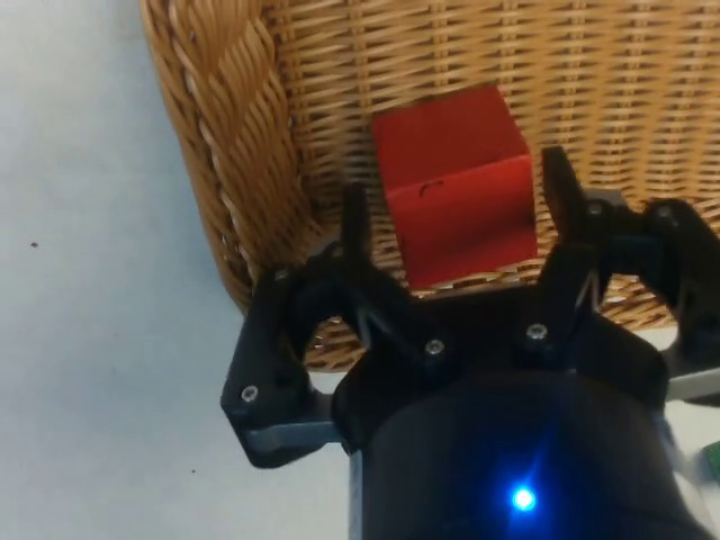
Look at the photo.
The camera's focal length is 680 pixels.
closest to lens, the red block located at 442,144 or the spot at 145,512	red block located at 442,144
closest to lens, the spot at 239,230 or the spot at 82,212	spot at 239,230
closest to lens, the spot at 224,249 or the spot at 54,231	spot at 224,249
